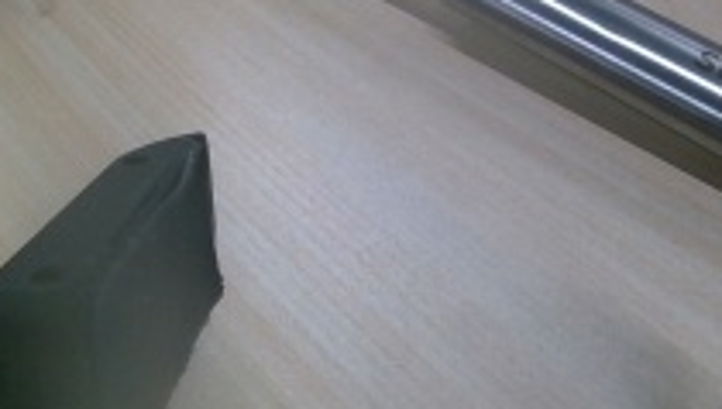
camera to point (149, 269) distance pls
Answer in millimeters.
Maybe 79 millimetres.
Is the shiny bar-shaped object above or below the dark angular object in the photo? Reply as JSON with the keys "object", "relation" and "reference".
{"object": "shiny bar-shaped object", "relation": "above", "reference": "dark angular object"}
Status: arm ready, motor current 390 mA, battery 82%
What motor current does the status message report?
390 mA
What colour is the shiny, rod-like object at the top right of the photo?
Silver
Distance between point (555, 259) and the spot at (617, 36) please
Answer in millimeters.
My estimate is 48 millimetres.
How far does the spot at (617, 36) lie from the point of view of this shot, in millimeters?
Roughly 149 millimetres from the viewpoint.
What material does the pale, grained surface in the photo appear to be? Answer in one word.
Wood
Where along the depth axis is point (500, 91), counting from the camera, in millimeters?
Roughly 164 millimetres.
